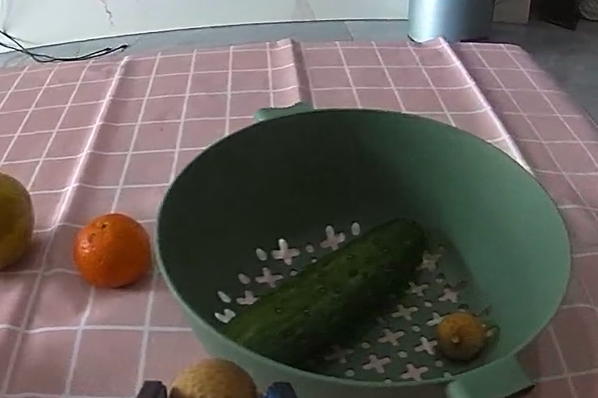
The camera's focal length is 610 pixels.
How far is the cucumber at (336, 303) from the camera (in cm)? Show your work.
Physical size ≈ 4.3 cm
Opposite edges: (311, 263), (355, 332)
Apparent size = √((355 - 311)² + (332 - 263)²) = 82 px
Distance from the camera = focal length × physical size / apparent size = 610 × 4.3 / 82 = 32.0 cm
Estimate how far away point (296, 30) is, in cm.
166.5
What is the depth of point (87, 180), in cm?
45.8
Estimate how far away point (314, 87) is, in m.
0.54
